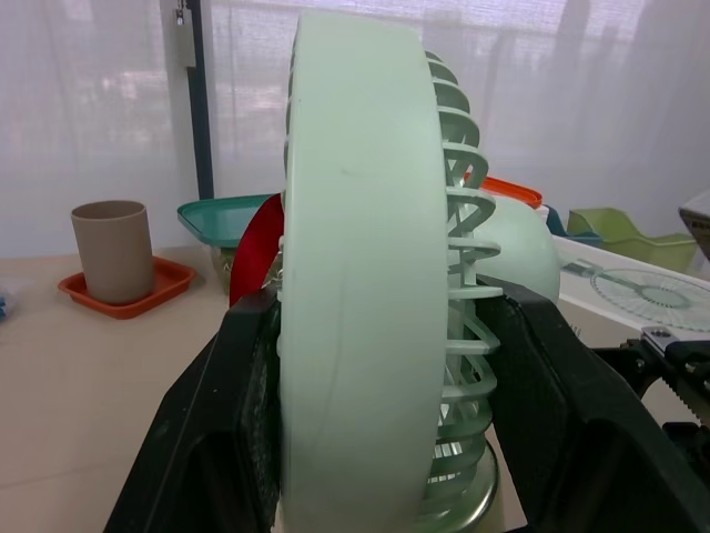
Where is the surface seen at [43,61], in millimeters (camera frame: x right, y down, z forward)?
(-427, -279, 590)

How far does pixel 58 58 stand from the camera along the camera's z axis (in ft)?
1.948

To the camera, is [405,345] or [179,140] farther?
[179,140]

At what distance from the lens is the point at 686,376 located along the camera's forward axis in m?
0.133

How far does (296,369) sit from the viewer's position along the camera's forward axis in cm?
6.2

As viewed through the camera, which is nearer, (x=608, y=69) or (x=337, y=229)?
(x=337, y=229)

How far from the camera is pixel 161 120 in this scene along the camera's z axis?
0.667m

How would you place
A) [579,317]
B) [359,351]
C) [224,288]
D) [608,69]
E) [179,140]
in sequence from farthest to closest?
[608,69], [179,140], [224,288], [579,317], [359,351]

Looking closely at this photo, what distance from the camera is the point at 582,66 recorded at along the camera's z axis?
0.862 m

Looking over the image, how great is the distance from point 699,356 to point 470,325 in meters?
0.099

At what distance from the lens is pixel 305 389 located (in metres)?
0.062

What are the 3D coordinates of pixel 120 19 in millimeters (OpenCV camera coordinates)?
(-327, -342, 599)

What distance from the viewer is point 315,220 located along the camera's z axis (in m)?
0.064

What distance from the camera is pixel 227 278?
482mm

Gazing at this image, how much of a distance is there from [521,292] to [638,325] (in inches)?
11.99

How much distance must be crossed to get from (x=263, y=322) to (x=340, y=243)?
21 mm

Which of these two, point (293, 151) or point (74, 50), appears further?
point (74, 50)

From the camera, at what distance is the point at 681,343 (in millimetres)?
140

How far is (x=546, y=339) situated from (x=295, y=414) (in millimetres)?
40

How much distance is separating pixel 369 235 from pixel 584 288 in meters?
0.368

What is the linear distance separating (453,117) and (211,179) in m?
0.677

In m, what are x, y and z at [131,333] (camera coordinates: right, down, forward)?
(-0.220, 0.067, 0.426)

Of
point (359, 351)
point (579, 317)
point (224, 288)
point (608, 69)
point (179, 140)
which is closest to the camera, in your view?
point (359, 351)
